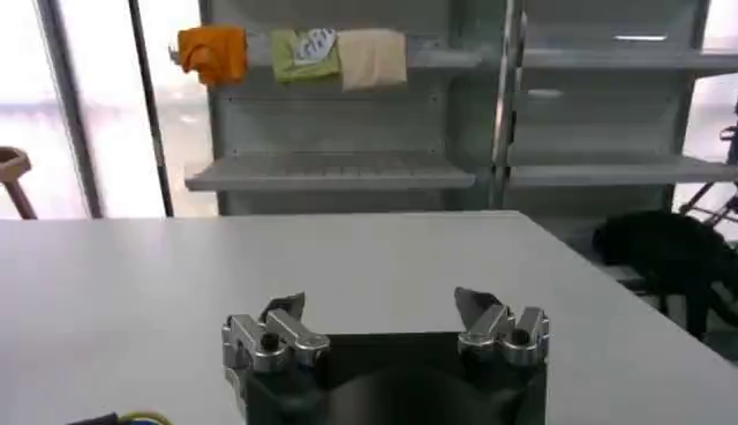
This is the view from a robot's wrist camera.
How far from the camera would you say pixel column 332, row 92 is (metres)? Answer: Approx. 1.465 m
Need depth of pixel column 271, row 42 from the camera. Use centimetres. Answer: Approx. 107.1 cm
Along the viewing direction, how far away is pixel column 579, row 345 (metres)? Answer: Approx. 0.336 m
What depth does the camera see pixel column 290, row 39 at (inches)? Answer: Approx. 42.3 in
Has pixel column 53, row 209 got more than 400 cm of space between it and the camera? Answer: No
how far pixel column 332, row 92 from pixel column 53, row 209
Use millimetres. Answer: Approx. 1513 mm
